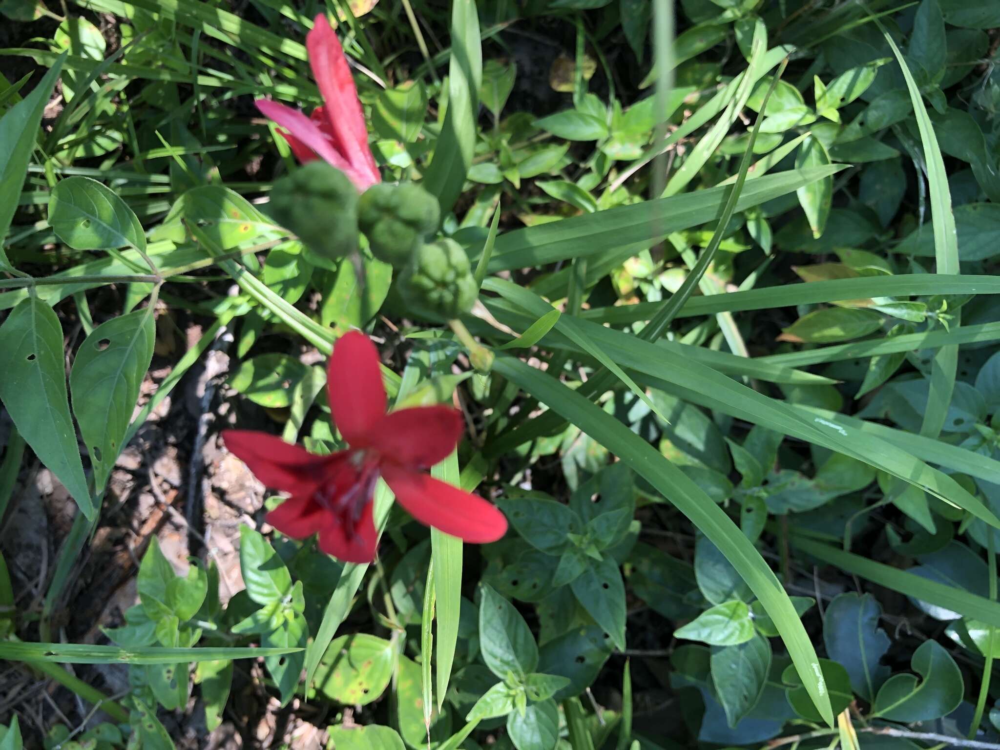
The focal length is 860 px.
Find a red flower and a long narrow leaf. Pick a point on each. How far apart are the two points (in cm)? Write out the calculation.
Red flower: at (364, 464), depth: about 14.0 cm
Long narrow leaf: at (685, 505), depth: about 16.2 cm
Gap in the image plane: about 5.8 cm
Depth gap = 16.2 - 14.0 = 2.2 cm
Straight-line distance = sqrt(gap in the image plane^2 + depth gap^2) = sqrt(5.8^2 + 2.2^2) = 6.2 cm
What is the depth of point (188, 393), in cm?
24.2
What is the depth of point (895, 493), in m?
0.19
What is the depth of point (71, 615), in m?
0.23
